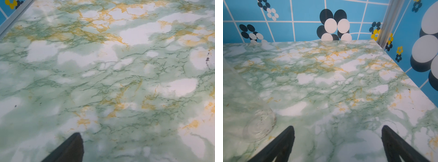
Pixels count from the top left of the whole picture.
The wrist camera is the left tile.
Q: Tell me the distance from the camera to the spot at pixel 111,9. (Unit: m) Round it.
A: Roughly 0.31 m.
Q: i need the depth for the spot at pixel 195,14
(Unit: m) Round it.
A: Roughly 0.26 m.
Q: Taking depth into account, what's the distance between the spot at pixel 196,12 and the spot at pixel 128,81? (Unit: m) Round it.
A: Roughly 0.20 m.
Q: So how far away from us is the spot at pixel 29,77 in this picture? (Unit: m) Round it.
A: Roughly 0.24 m.
